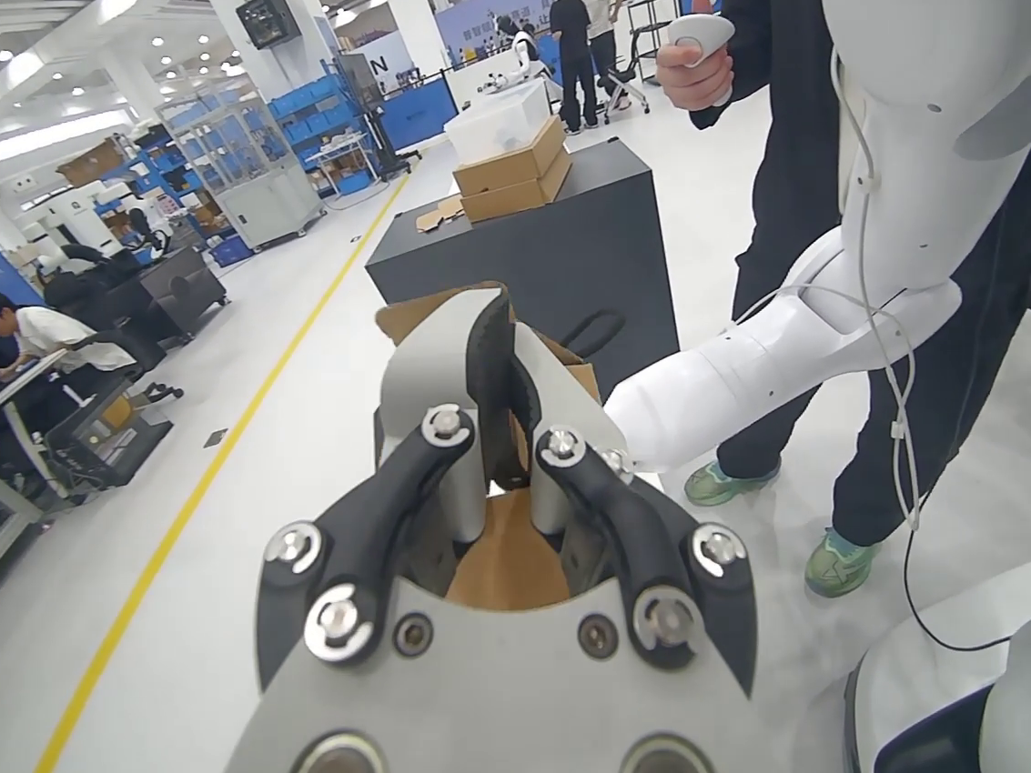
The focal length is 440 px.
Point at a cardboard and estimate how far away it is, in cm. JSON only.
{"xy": [530, 194], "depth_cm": 99.2}
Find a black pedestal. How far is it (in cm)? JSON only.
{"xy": [583, 254], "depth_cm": 105.6}
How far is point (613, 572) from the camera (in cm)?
6.9
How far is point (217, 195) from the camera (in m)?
4.865
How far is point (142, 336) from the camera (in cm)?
345.0
